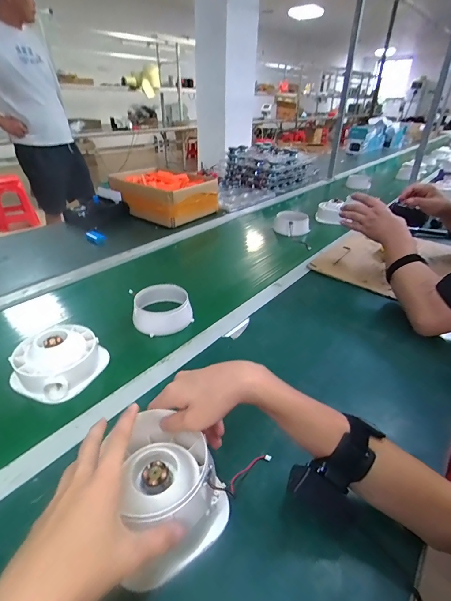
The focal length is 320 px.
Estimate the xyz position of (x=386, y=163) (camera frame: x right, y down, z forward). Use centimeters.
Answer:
(127.0, -107.9, 248.9)

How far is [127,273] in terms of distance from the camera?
3.678ft

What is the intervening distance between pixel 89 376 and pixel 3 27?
1.846 metres

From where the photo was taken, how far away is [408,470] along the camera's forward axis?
0.309 m

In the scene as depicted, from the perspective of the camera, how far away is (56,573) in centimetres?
19.8

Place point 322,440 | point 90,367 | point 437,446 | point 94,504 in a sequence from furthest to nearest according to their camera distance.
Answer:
point 90,367
point 437,446
point 322,440
point 94,504

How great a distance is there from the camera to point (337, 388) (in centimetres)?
53.0

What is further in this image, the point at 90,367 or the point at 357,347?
the point at 357,347

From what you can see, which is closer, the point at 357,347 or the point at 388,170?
the point at 357,347

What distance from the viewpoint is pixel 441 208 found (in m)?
0.817

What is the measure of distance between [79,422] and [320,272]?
66.5 cm

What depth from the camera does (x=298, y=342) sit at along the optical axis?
62.1 cm

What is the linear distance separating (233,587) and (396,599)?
156mm

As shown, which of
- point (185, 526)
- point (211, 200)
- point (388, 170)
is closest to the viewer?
point (185, 526)

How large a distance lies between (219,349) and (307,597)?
1.215 ft

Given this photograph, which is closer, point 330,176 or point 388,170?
point 330,176

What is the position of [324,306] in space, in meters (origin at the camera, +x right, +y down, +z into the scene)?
(0.223, 0.013, 0.716)

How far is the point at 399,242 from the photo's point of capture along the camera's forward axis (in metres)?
0.716

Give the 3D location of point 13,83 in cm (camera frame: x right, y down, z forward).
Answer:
(-106.8, -109.5, 159.3)

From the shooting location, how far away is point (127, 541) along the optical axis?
23.7cm

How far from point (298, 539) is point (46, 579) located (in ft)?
0.854

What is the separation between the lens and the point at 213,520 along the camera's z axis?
1.142 feet
